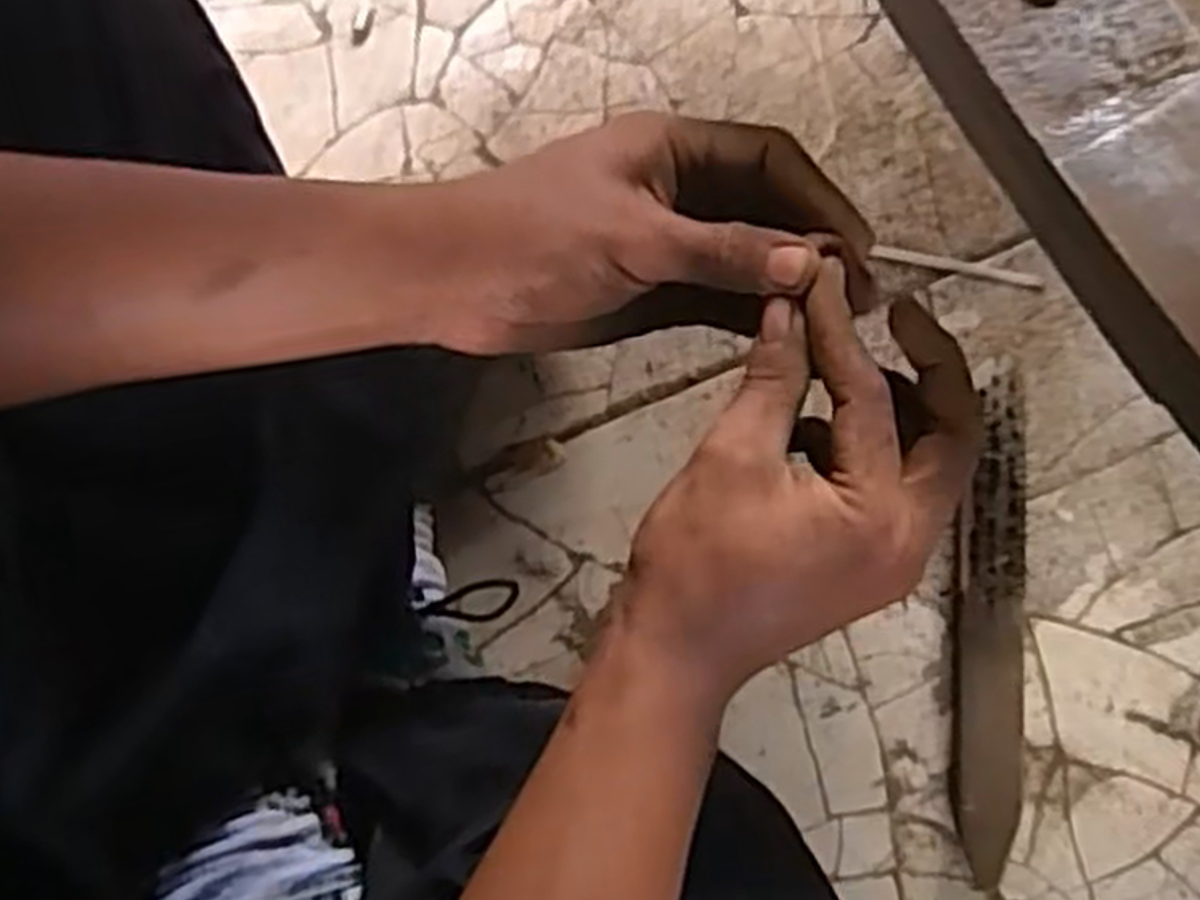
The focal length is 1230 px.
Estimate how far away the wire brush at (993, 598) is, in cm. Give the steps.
Edge pixels: (993, 370), (983, 893)
True size across the line of sight ~ 24.1 cm
Size in the image = sqrt((993 - 983)**2 + (893 - 370)**2) = 523 px
Distance from the camera = focal length * true size / size in the image = 1230 * 24.1 / 523 = 56.7 cm
